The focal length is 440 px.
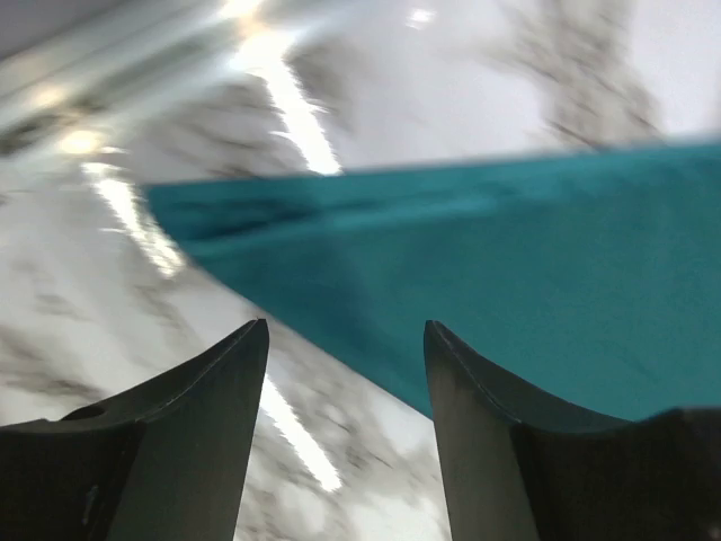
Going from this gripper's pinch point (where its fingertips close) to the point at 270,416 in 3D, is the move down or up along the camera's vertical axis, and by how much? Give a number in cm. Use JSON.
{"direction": "down", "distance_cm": 5.4}

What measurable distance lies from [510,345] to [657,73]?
162 mm

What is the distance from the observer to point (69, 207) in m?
0.180

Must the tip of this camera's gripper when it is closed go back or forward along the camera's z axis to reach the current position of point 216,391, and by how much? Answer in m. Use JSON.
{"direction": "back", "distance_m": 0.052}

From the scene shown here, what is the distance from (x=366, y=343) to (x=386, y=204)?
0.070m

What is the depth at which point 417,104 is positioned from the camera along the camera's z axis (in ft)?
0.663

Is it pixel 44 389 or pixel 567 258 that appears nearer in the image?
pixel 44 389

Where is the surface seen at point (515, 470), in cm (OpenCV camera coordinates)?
(2.1, 2.7, 6.0)

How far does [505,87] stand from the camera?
0.688 ft

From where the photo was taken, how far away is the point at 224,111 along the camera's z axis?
0.184 meters

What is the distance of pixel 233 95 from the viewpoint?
0.602 ft

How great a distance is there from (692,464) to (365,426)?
22.3 cm

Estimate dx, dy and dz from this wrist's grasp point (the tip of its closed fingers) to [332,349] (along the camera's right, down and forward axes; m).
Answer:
(-0.009, 0.019, 0.073)

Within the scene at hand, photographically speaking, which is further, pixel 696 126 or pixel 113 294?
pixel 696 126

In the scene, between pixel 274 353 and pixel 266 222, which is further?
pixel 274 353

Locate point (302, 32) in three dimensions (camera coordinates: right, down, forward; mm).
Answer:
(-26, -102, 183)

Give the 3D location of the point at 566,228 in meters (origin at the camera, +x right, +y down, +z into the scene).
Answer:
(0.109, -0.026, 0.237)

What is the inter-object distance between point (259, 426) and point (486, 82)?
204 mm

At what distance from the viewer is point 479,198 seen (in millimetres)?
220

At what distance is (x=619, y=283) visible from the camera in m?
0.256

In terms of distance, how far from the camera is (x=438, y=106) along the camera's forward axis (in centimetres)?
20.5

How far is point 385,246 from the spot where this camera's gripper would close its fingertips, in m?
0.074

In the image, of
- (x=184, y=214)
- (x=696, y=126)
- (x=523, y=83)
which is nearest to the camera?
(x=184, y=214)

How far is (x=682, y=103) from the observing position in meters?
0.235

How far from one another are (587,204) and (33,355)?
0.917 feet

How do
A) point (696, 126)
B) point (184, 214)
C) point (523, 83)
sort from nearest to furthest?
1. point (184, 214)
2. point (523, 83)
3. point (696, 126)

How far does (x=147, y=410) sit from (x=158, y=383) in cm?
1.7
